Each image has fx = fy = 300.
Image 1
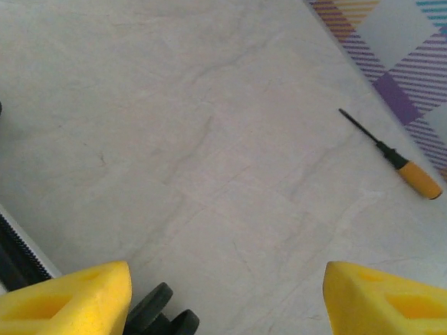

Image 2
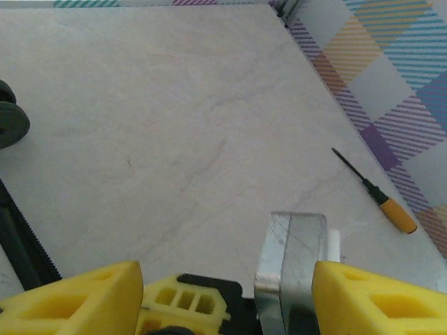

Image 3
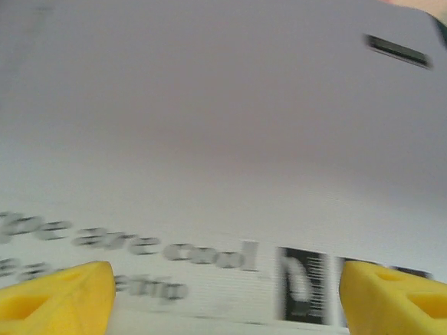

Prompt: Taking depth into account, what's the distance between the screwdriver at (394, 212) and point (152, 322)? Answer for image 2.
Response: Approximately 39.0 cm.

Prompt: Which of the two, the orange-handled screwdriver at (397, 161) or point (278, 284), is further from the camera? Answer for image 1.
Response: The orange-handled screwdriver at (397, 161).

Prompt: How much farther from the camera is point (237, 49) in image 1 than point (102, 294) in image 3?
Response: 29.8 cm.

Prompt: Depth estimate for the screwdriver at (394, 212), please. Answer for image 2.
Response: Approximately 42.5 cm.

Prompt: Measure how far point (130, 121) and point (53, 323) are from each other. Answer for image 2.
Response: Approximately 31.5 cm.

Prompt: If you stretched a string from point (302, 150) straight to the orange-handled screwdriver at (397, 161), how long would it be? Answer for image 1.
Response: Approximately 13.2 cm.

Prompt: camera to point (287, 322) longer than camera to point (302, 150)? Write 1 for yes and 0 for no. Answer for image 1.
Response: 0

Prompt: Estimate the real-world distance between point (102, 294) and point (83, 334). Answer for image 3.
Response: Approximately 1.2 cm.

